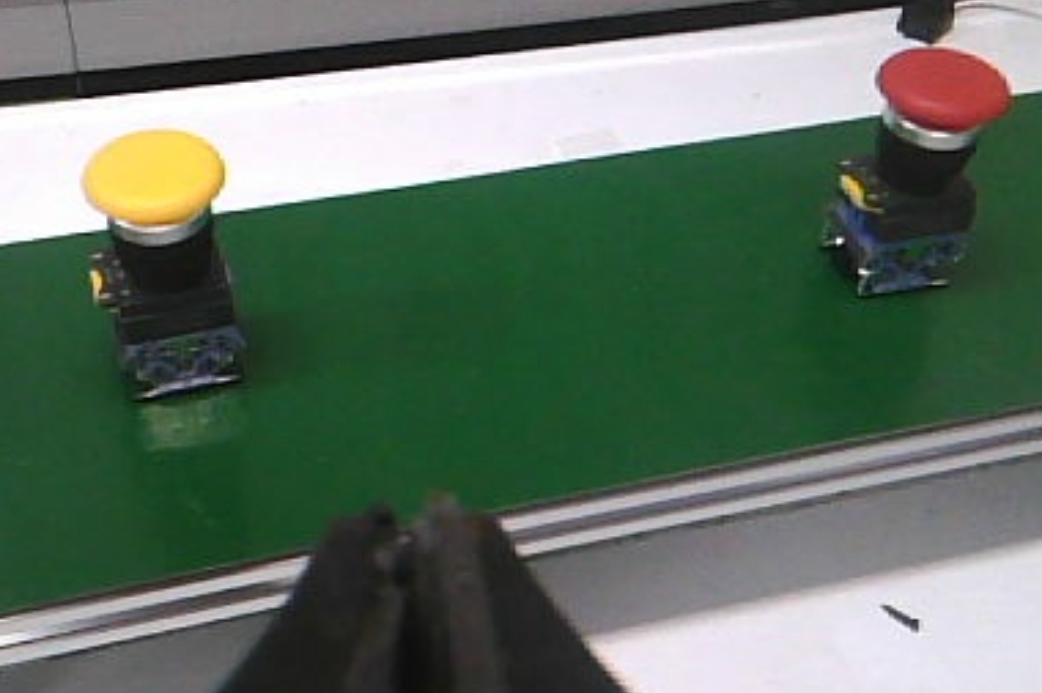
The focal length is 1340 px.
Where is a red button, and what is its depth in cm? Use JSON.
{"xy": [944, 89], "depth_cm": 39.8}
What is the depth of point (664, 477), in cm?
37.9
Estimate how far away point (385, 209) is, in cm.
46.8
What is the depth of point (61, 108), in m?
0.626
